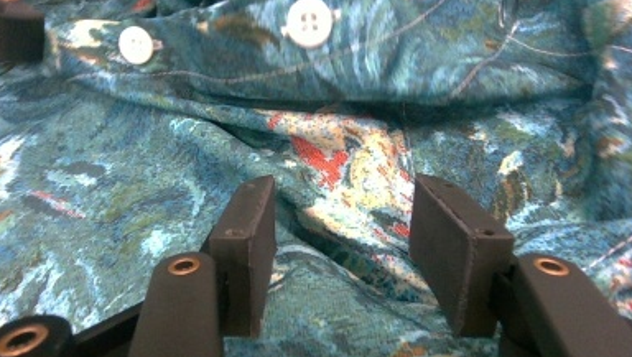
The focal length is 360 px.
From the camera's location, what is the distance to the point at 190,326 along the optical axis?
0.174 feet

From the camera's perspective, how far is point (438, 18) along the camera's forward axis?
0.159m

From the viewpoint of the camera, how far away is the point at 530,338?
63mm

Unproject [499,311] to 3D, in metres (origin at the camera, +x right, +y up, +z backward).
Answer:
(0.037, -0.027, -0.071)

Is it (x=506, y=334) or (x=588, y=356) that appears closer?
(x=588, y=356)

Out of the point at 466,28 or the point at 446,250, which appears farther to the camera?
the point at 466,28

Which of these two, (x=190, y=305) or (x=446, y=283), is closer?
(x=190, y=305)

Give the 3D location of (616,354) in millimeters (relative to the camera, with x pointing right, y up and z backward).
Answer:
(41, -24, -48)

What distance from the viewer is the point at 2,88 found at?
166mm

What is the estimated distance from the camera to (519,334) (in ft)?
0.216

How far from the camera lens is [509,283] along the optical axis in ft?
0.226

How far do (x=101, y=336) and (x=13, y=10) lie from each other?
5.17 inches

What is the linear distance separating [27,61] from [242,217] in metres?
0.139

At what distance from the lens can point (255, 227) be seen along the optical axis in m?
0.076

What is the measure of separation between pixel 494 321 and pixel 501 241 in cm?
1.8

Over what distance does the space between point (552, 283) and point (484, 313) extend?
0.052 ft

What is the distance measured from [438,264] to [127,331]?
0.219 feet

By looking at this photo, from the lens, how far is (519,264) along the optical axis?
6.8cm

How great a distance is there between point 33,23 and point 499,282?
17.8 centimetres

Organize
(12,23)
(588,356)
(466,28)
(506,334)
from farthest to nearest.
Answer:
(466,28)
(12,23)
(506,334)
(588,356)

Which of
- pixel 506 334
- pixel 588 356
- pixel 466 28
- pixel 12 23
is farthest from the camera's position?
pixel 466 28

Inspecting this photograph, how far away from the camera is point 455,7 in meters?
0.159

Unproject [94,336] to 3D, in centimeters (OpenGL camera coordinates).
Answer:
(-3.8, -2.7, -6.0)
